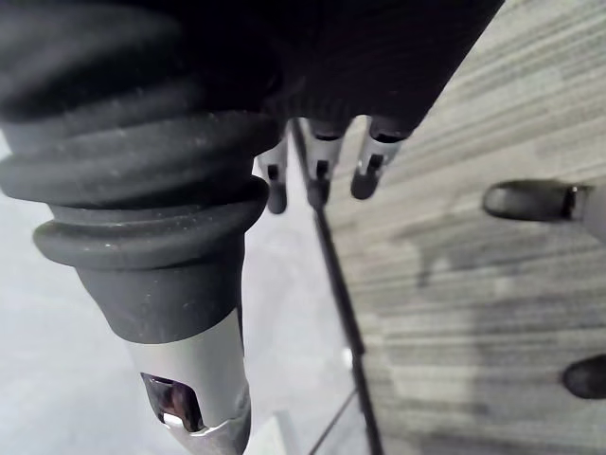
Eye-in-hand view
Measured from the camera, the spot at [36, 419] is 23.1 cm away.
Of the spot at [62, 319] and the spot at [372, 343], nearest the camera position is the spot at [62, 319].
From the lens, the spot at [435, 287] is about 57.6 cm away.
